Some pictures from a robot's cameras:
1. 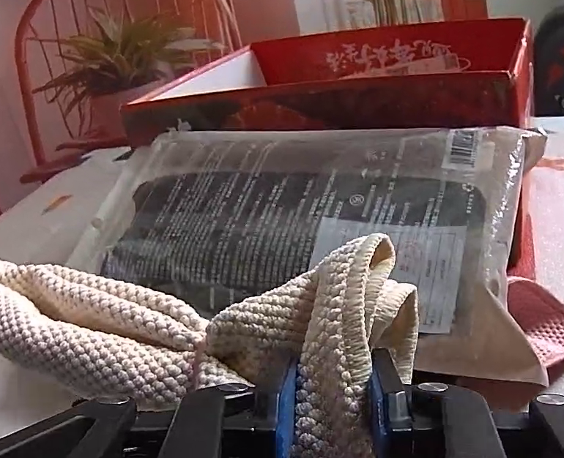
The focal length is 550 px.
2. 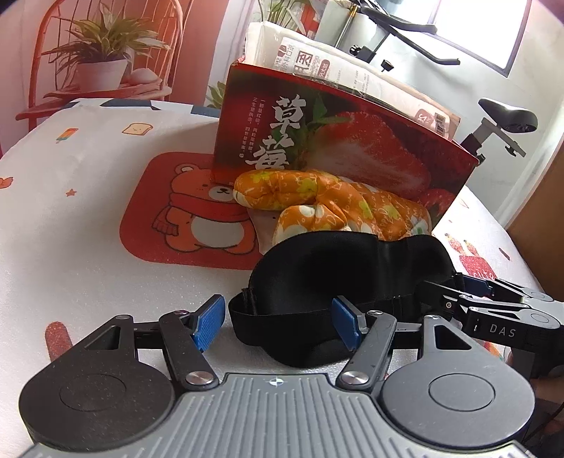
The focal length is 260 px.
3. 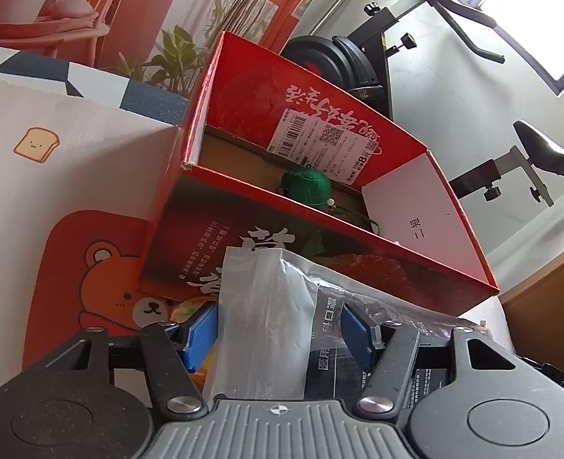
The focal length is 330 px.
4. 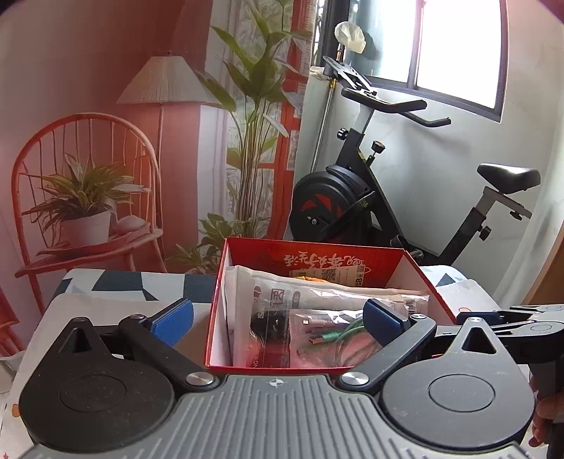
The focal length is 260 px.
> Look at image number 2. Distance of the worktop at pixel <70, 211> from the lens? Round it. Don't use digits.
Nineteen centimetres.
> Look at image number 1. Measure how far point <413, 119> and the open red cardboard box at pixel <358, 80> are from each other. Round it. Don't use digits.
Four centimetres.
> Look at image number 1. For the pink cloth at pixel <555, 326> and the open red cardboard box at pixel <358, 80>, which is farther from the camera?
The open red cardboard box.
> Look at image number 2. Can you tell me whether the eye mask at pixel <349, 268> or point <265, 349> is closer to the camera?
Point <265, 349>.
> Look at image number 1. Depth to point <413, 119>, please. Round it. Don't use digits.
Thirty-two centimetres.
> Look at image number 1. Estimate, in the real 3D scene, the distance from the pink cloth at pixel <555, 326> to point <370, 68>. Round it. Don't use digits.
Thirty-six centimetres.
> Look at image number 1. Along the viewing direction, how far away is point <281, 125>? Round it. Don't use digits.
Thirty-seven centimetres.
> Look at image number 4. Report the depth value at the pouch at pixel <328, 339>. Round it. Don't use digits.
Twenty-seven centimetres.
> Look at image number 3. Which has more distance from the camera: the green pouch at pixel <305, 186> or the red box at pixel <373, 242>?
The green pouch.
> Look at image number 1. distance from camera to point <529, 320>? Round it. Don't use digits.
Twenty-eight centimetres.
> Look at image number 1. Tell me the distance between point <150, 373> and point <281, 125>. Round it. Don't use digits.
Twenty-four centimetres.
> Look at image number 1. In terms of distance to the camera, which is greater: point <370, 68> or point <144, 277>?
Point <370, 68>.
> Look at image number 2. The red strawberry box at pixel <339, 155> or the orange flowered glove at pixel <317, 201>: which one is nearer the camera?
The orange flowered glove.
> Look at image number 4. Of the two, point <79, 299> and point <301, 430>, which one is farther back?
Point <79, 299>.
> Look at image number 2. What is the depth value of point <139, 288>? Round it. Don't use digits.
Seventeen centimetres.
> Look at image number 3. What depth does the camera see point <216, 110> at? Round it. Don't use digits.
Thirty-five centimetres.
